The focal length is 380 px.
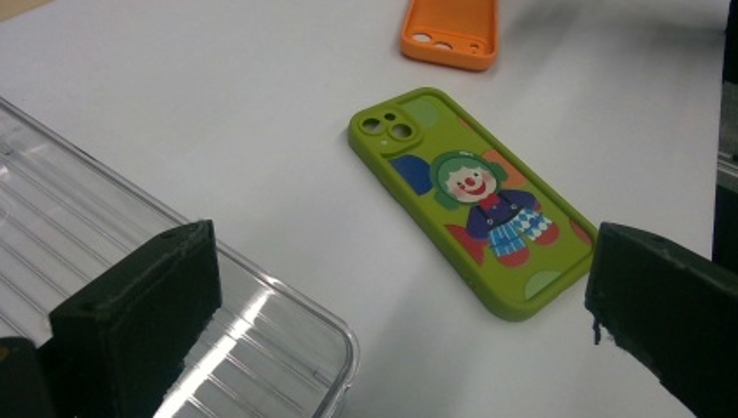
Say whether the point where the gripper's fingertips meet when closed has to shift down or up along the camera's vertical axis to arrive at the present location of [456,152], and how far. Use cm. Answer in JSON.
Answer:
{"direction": "up", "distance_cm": 4.2}

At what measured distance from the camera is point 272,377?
0.523 ft

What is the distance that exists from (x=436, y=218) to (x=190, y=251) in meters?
0.14

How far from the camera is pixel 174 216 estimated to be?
0.20 metres

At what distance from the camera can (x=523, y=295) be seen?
17.7 cm

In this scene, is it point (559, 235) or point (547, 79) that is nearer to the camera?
point (559, 235)

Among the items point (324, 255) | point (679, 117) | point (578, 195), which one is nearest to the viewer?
point (324, 255)

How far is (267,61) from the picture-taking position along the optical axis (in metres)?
0.28

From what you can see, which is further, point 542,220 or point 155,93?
point 155,93

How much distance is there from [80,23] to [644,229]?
1.386 feet

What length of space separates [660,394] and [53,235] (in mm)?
300

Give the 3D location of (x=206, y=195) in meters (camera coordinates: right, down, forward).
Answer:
(-0.091, -0.007, 0.210)

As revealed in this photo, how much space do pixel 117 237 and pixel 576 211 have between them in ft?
0.80

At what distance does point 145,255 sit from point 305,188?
150 millimetres

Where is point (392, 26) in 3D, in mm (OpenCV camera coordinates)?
(20, -154, 319)

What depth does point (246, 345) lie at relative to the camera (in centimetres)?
16.6

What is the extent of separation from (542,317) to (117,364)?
7.08 inches

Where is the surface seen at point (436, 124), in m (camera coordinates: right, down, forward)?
(0.042, -0.054, 0.240)

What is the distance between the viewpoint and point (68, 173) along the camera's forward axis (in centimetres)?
21.2

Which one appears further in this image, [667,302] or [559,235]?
[559,235]

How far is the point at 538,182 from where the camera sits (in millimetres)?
216

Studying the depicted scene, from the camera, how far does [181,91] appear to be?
0.26m

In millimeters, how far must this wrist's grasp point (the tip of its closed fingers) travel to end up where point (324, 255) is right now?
89

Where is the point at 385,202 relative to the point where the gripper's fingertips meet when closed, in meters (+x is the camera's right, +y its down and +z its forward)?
(0.000, -0.011, 0.102)

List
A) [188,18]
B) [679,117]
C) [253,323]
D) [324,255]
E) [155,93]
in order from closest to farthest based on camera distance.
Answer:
[253,323], [324,255], [155,93], [679,117], [188,18]

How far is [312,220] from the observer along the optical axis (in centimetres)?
20.5

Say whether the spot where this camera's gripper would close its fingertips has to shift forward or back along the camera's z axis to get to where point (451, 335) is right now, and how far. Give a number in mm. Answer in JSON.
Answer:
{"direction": "forward", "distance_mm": 62}
